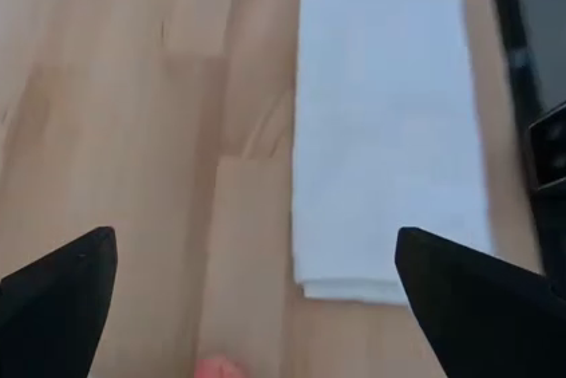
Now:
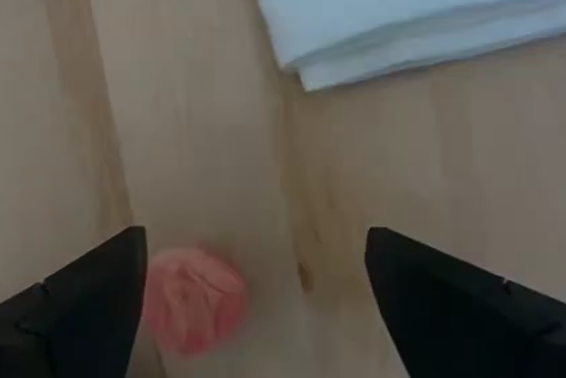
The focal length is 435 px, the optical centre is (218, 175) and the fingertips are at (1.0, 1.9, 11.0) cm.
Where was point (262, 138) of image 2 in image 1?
[276, 314]
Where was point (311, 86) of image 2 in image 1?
[307, 294]
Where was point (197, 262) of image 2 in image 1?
[229, 367]
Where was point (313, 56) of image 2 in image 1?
[312, 281]
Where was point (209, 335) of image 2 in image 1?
out of view
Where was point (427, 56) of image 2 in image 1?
[367, 299]
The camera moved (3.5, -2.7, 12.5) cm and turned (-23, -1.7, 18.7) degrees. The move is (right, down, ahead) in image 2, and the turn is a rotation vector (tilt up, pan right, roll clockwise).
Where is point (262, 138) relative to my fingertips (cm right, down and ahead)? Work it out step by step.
Same point in image 1: (276, 314)
Lens distortion: small
With the camera's turn undone = (276, 314) rotated by (23, 1.7, -18.7) degrees = (299, 111)
Disparity in x = 299 - 262 = 37 px
Pixels from centre = 299 - 218 = 81 px
Depth = (focal length * move right - pixels from centre * move ahead) / disparity = (435 * 3.5 - 81 * 12.5) / 37 = (1522.5 - 1012.5) / 37 = 510 / 37 = 13.8 cm
Right of the camera = (x - centre x) * depth / focal length = (262 - 218) * 13.8 / 435 = 1.4 cm
Down from the camera = (y - centre y) * depth / focal length = (138 - 175) * 13.8 / 435 = -1.2 cm
From the fingertips = (right, down, depth) - fingertips = (1.4, -1.2, 13.8) - (1.0, 1.9, 11.0) = (0.4, -3.1, 2.8) cm
Between the fingers? no
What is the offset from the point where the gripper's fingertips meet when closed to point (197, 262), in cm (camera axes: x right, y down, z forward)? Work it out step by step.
Same point in image 1: (229, 367)
Lens distortion: small
With the camera's turn undone = (229, 367) rotated by (23, 1.7, -18.7) degrees = (269, 170)
Disparity in y = 170 - 262 = -92 px
Pixels from centre = 170 - 175 = -5 px
Depth = (focal length * move down - pixels from centre * move ahead) / disparity = (435 * (-2.7) - (-5) * 12.5) / (-92) = (-1174.5 - (-62.5)) / (-92) = -1112 / (-92) = 12.1 cm
Right of the camera = (x - centre x) * depth / focal length = (197 - 218) * 12.1 / 435 = -0.6 cm
Down from the camera = (y - centre y) * depth / focal length = (262 - 175) * 12.1 / 435 = 2.4 cm
From the fingertips = (right, down, depth) - fingertips = (-0.6, 2.4, 12.1) - (1.0, 1.9, 11.0) = (-1.6, 0.5, 1.1) cm
Between the fingers? maybe
